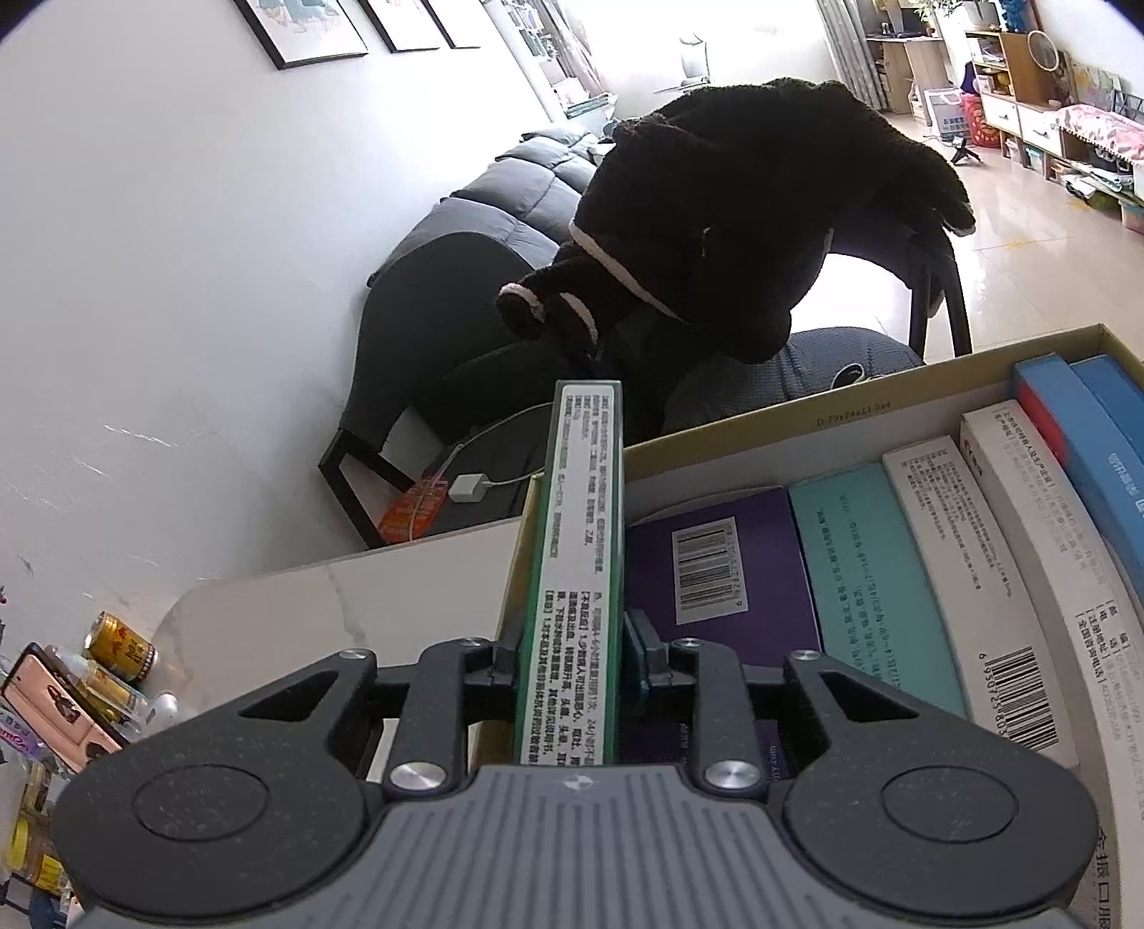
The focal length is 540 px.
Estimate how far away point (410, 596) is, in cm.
37.5
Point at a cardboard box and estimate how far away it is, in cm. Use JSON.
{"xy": [845, 421], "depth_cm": 17.0}
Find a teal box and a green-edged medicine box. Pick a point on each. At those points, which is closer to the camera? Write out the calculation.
Teal box: pixel (866, 565), depth ≈ 15.6 cm
Green-edged medicine box: pixel (575, 572), depth ≈ 11.1 cm
Depths: 11.1 < 15.6
Answer: green-edged medicine box
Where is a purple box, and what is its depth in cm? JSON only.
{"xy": [715, 565], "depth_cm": 17.9}
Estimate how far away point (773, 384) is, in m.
0.777
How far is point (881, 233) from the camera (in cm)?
62.6
